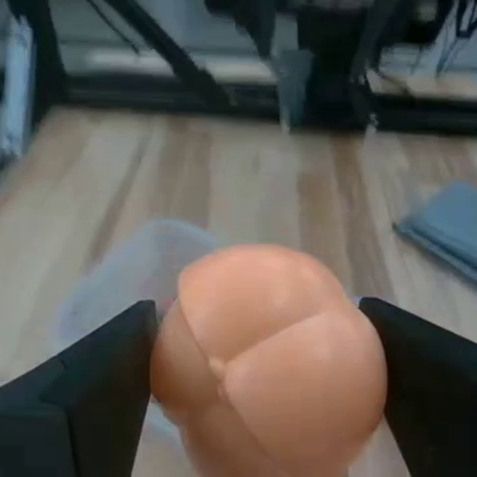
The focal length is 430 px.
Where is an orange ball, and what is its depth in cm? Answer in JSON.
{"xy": [270, 366], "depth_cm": 7.9}
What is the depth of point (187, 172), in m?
0.480
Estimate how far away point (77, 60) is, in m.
0.599
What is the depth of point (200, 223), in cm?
42.3
